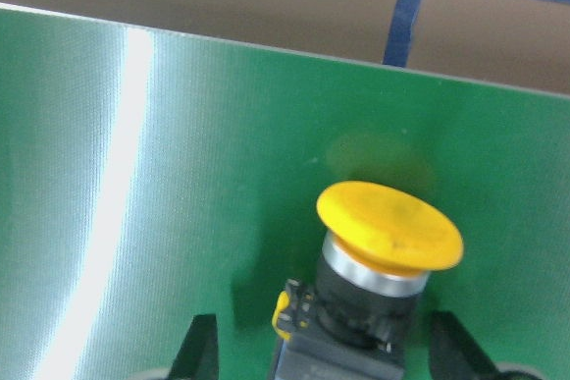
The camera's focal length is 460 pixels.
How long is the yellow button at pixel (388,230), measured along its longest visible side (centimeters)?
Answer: 4.2cm
